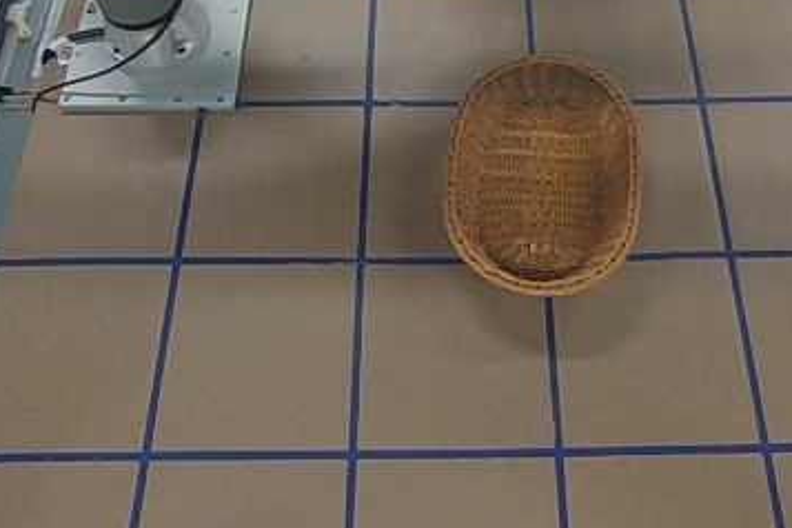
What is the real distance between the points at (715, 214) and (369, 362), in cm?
49.3
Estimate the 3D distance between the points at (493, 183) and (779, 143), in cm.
40.9
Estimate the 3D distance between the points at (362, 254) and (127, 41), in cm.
45.1
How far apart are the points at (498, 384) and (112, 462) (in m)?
0.455
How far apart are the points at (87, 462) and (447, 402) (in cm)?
42.0
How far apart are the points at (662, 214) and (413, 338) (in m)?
0.368
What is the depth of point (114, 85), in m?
1.181
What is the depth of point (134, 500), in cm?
92.4
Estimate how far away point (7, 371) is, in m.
0.994
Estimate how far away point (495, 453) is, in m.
0.946
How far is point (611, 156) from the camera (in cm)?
109.1
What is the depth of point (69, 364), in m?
0.999
